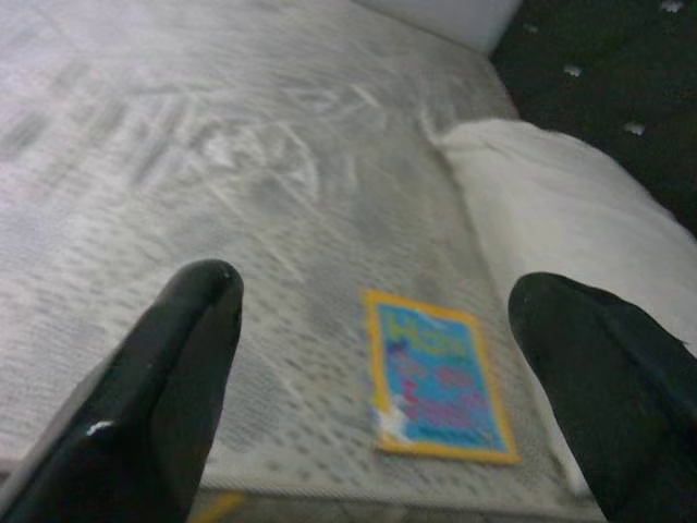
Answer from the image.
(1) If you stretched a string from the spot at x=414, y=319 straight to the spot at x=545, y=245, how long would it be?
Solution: Looks like 199 millimeters.
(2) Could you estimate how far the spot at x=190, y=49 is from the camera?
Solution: Roughly 761 millimeters.
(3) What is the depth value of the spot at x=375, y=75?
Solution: Around 1004 millimeters.
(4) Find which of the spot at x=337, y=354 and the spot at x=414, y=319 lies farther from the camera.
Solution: It would be the spot at x=414, y=319.
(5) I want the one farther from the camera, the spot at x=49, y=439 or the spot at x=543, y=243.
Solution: The spot at x=543, y=243 is more distant.
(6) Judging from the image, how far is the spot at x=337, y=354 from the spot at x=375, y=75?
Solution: approx 756 millimeters
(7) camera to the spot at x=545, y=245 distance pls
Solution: The spot at x=545, y=245 sits about 570 millimeters away.
